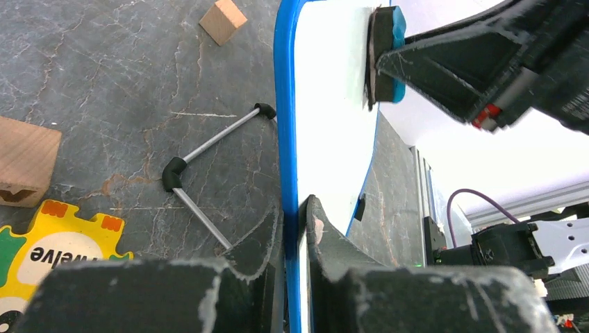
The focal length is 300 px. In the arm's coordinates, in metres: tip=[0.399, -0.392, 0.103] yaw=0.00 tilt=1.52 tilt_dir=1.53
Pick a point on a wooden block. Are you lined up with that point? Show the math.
Wooden block: at (29, 146)
Spot straight below the gripper: (202, 252)
Offset right in the image ≈ -0.106 m
Offset up in the image ≈ 0.013 m
Image right, in the arm's axes = (cos(yaw), sin(yaw)) = (cos(0.00), sin(0.00)) = (1.000, 0.000)
Image up, in the arm's axes = (-sin(yaw), cos(yaw)) = (0.000, 1.000)
Move = offset right × image right + offset up × image up = -0.106 × (1.000, 0.000) + 0.013 × (0.000, 1.000) = (-0.106, 0.013) m
Target = tip + move = (0.399, -0.392) + (-0.106, 0.013) = (0.293, -0.379) m
Length of the move = √((-0.106)² + 0.013²) = 0.107 m
Lined up (within 0.02 m)? 0.107 ≥ 0.02, so no
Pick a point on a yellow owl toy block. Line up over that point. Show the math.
Yellow owl toy block: at (64, 238)
Spot straight below the gripper: (202, 252)
Offset right in the image ≈ -0.078 m
Offset up in the image ≈ -0.018 m (as if seen from straight overhead; perspective puts the point's pixel above the landing spot)
Image right, in the arm's axes = (cos(yaw), sin(yaw)) = (cos(0.00), sin(0.00)) = (1.000, 0.000)
Image up, in the arm's axes = (-sin(yaw), cos(yaw)) = (0.000, 1.000)
Move = offset right × image right + offset up × image up = -0.078 × (1.000, 0.000) + (-0.018) × (0.000, 1.000) = (-0.078, -0.018) m
Target = tip + move = (0.399, -0.392) + (-0.078, -0.018) = (0.321, -0.410) m
Length of the move = √((-0.078)² + (-0.018)²) = 0.080 m
Lined up already (within 0.02 m)? 0.080 ≥ 0.02, so no
